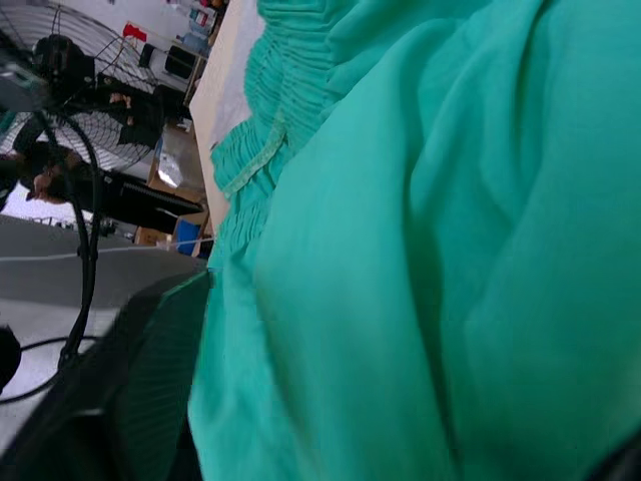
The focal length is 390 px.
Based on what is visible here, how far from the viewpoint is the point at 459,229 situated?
0.281ft

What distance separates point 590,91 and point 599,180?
0.82 inches

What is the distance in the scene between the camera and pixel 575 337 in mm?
80

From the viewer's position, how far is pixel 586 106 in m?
0.087

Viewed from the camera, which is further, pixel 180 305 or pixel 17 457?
pixel 180 305

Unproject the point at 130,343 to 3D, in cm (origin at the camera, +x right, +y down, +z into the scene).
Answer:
(-3.2, 1.8, 6.6)

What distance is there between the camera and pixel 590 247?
0.082 m

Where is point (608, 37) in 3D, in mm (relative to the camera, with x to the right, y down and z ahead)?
(64, -45, 87)

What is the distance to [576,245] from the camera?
83mm

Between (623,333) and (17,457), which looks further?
(623,333)

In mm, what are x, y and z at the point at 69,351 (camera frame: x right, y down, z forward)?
(-193, 87, 299)

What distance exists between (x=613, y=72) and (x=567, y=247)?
41 millimetres

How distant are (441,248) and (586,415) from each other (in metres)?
0.044

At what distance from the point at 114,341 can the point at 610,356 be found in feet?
0.308

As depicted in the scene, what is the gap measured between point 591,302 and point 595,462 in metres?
0.030

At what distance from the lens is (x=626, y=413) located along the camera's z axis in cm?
7.5

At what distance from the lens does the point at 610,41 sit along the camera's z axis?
8.7cm

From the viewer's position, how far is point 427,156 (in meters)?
0.089

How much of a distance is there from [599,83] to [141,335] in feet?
0.355

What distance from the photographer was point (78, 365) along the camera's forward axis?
0.206 feet

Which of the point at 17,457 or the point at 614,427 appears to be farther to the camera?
the point at 614,427
